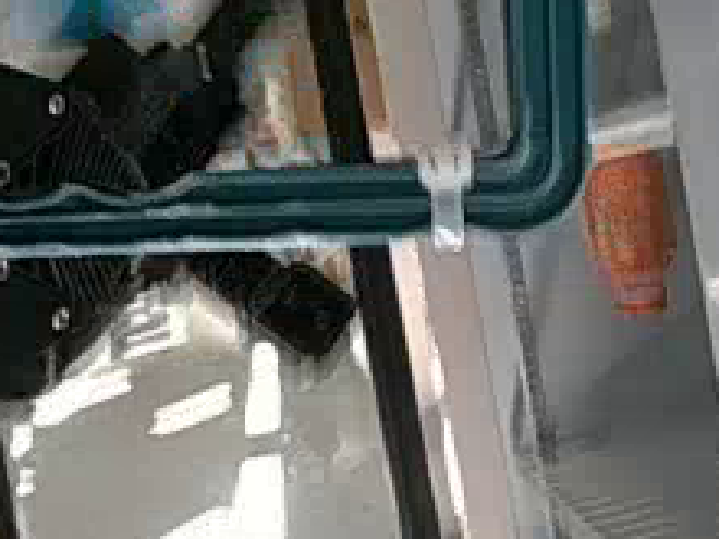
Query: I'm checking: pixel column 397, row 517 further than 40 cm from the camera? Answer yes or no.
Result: Yes.
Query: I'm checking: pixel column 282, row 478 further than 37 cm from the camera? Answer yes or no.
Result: Yes.
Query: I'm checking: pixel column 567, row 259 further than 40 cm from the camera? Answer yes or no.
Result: Yes.
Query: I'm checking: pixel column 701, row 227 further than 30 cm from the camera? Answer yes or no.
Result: No.
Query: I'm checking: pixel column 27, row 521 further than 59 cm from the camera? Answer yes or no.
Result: Yes.
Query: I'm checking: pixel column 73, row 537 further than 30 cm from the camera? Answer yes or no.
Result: Yes.
